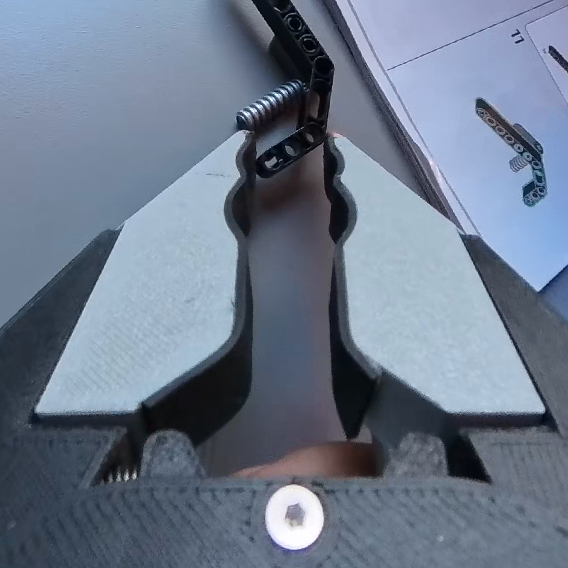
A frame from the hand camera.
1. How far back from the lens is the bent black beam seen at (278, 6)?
around 140 mm
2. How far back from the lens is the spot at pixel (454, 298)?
around 82 mm
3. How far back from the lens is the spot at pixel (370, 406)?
around 77 mm
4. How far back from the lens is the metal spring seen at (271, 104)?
around 143 mm
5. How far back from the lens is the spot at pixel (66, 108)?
around 130 mm
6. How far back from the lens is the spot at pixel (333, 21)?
around 161 mm
